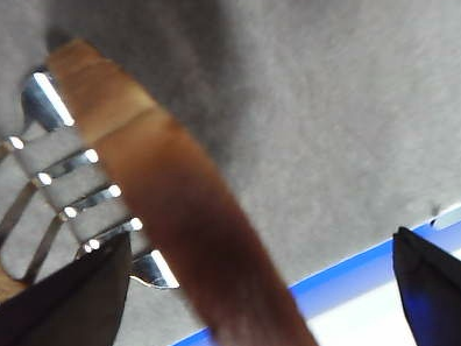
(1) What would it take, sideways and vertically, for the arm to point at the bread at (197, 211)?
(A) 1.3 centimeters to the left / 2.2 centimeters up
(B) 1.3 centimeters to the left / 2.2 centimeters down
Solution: A
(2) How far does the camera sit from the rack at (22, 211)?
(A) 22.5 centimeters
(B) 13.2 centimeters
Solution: A
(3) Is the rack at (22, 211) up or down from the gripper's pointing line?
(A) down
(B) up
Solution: A
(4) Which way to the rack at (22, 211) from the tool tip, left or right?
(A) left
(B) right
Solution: A
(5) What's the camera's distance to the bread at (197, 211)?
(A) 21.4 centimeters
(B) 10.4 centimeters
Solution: B
